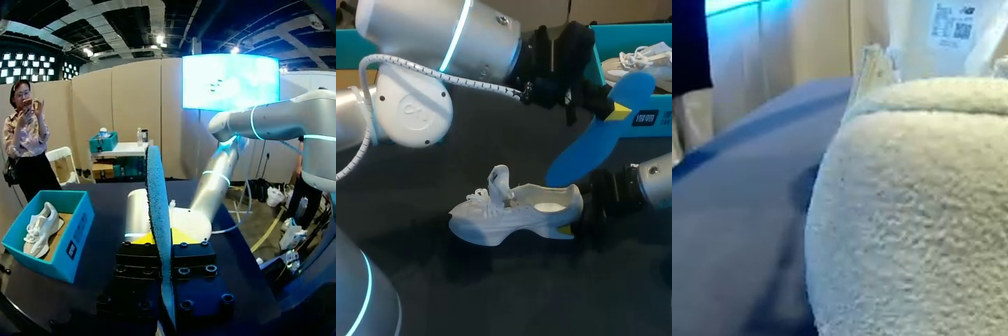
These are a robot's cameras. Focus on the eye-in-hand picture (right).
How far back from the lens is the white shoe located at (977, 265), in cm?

4.3cm

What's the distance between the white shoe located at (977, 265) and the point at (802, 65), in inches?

83.9in

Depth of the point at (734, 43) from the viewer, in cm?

201.7cm

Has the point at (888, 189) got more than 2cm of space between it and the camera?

yes

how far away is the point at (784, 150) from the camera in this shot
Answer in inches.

16.2in

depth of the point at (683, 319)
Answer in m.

0.178m

